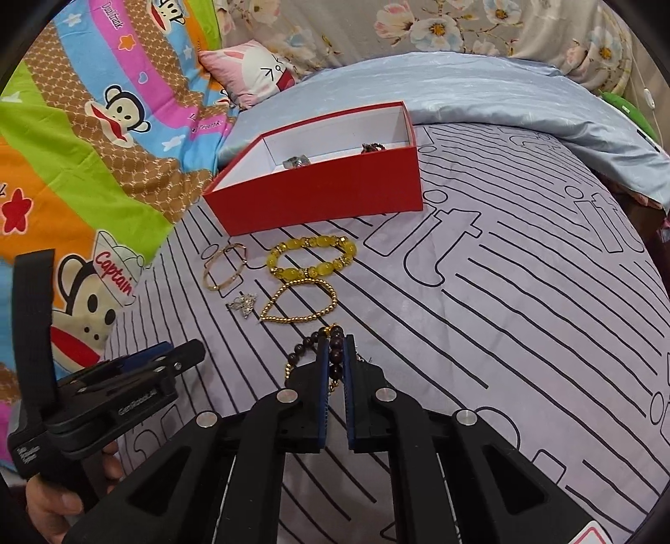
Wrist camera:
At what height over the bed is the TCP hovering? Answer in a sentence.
I'd estimate 3.7 cm.

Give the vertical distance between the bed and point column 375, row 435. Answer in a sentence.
It's 8.2 cm up.

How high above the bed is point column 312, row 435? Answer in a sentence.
Its height is 8.6 cm.

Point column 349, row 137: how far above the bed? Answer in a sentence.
Its height is 1.7 cm.

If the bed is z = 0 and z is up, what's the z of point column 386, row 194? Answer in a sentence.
Its height is 2.2 cm.

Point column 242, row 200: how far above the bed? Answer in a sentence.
It's 4.6 cm up.

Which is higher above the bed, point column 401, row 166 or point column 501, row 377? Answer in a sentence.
Point column 401, row 166 is higher.

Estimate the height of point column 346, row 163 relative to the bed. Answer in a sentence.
Its height is 6.1 cm.

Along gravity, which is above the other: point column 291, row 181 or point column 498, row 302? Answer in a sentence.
It's point column 291, row 181.

